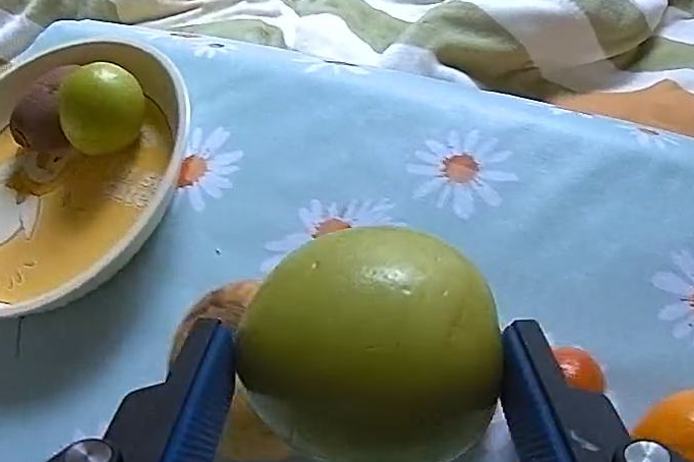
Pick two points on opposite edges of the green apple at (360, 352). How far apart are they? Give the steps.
True size ≈ 5.0 cm
Edges: (237, 352), (502, 352)
Apparent size = 502 - 237 = 265 px
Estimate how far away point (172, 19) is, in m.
0.75
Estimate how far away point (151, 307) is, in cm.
30.1
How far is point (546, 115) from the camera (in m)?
0.34
